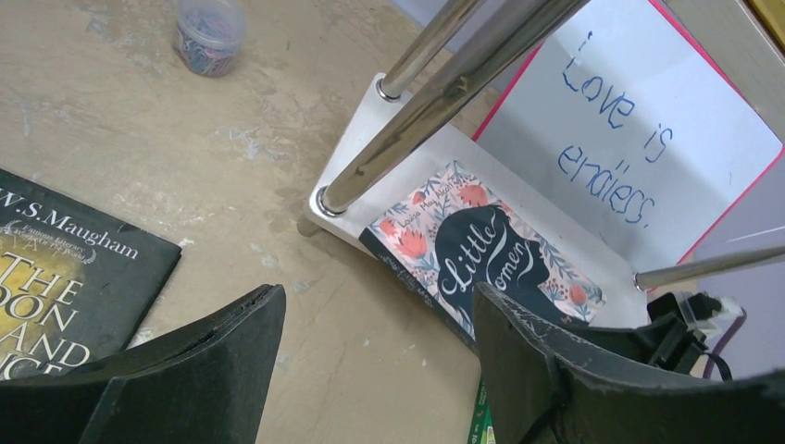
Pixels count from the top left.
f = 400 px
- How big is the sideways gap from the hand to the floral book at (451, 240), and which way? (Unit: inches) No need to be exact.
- It's 2 in right.
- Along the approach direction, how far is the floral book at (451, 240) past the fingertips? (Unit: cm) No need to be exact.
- About 15 cm along the axis.
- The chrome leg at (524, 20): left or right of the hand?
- Hmm, right.
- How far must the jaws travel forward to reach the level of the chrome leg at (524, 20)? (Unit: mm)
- 99 mm more.
